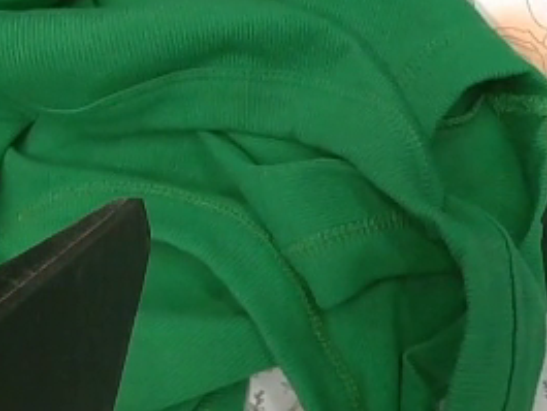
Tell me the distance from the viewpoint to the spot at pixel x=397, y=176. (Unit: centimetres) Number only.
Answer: 23.4
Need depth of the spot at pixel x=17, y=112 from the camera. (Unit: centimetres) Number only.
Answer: 30.1
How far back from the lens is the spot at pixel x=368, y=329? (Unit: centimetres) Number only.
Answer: 26.1
